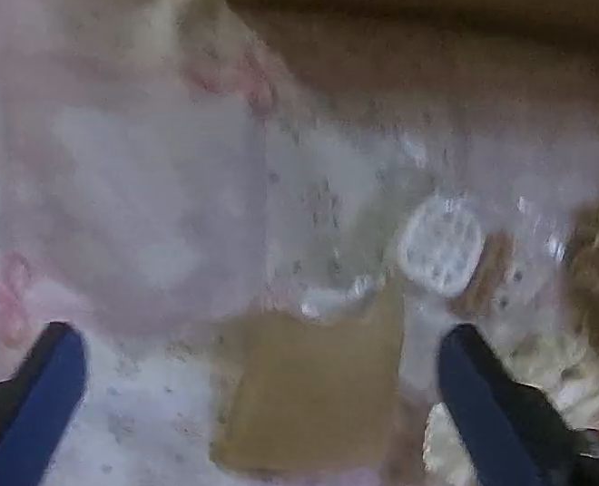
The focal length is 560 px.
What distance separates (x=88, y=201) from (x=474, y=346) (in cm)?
9.7

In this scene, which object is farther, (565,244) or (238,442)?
(565,244)

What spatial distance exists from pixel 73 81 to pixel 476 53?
11.9cm

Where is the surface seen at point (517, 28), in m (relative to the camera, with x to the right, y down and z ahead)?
(0.070, -0.065, 0.157)

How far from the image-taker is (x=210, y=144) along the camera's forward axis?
0.462 ft

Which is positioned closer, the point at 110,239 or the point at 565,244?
the point at 110,239

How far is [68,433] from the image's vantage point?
125 millimetres

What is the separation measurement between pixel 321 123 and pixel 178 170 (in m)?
0.041

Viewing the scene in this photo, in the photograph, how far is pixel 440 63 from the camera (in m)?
0.158

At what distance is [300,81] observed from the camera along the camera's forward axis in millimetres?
149

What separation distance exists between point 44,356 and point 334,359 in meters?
0.072

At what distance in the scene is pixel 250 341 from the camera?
0.143 metres

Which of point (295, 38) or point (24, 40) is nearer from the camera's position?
point (24, 40)

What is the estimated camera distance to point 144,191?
0.449ft

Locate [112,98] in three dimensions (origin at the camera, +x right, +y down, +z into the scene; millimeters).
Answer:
(-48, -37, 135)

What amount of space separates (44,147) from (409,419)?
0.405 feet

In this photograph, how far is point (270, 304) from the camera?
0.474ft

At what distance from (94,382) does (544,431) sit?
104 millimetres

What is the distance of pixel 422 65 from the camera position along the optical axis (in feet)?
0.515

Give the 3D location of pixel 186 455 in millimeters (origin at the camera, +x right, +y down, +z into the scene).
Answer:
(-28, 55, 133)

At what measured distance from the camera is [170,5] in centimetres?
14.1
